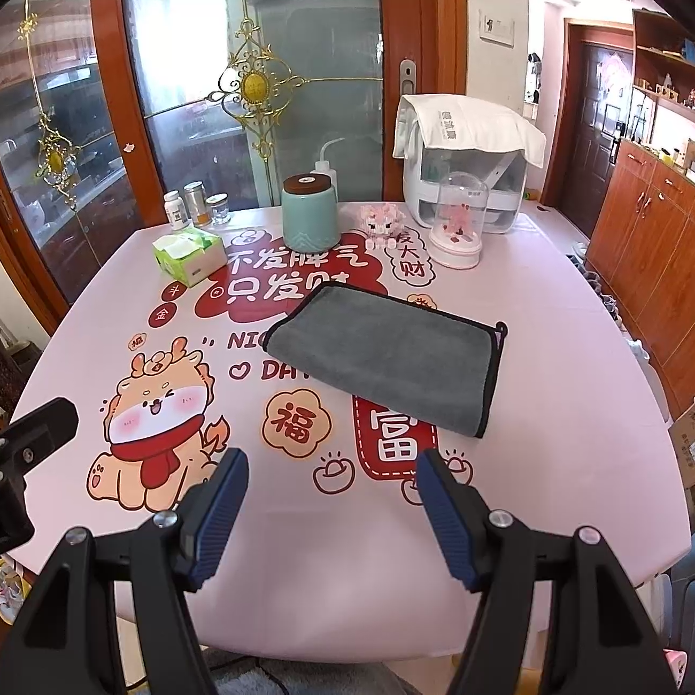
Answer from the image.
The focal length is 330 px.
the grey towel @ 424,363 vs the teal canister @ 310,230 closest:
the grey towel
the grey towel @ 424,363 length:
30 centimeters
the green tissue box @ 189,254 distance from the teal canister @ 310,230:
23 centimeters
